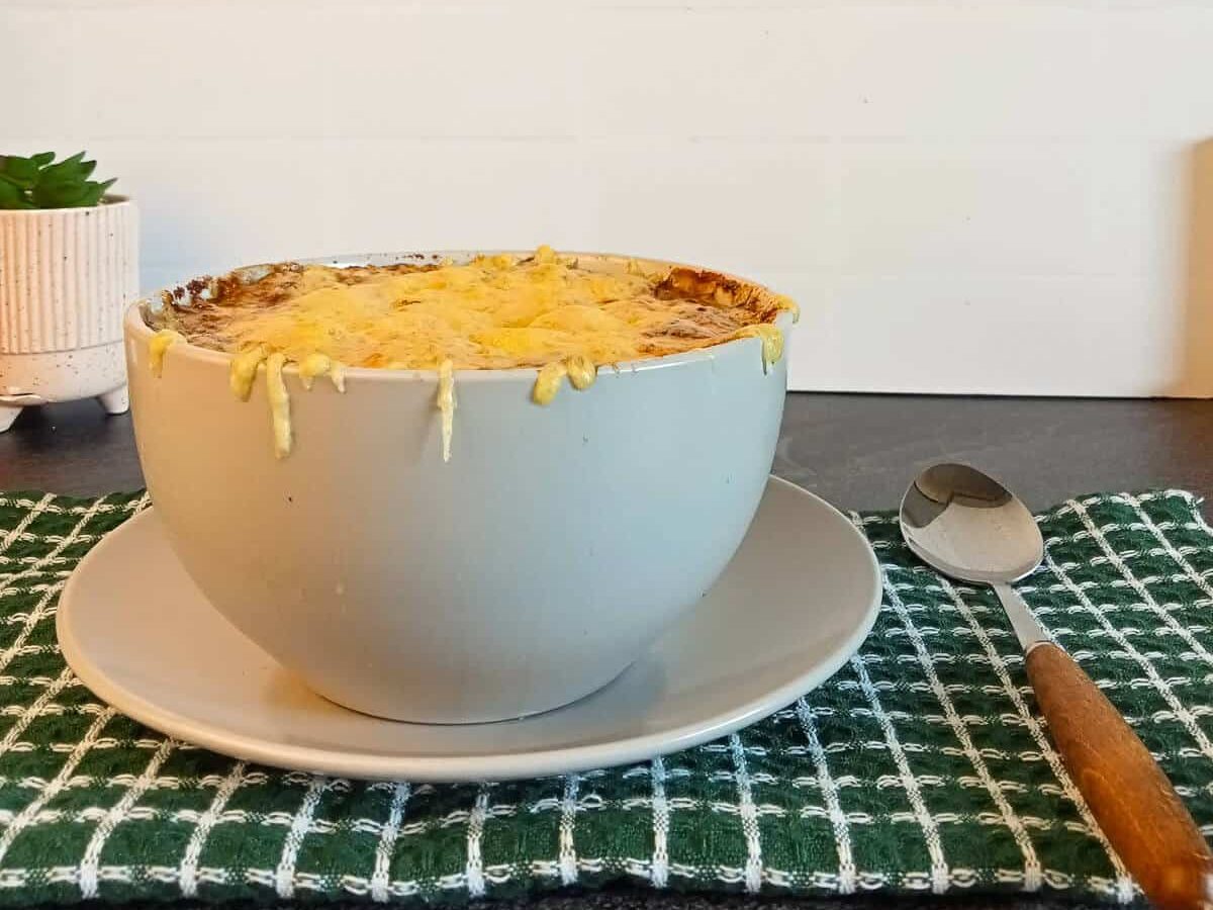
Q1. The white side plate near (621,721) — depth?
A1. Roughly 0.394 m

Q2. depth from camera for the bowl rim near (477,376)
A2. Roughly 0.359 m

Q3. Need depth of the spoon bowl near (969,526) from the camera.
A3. Roughly 0.508 m

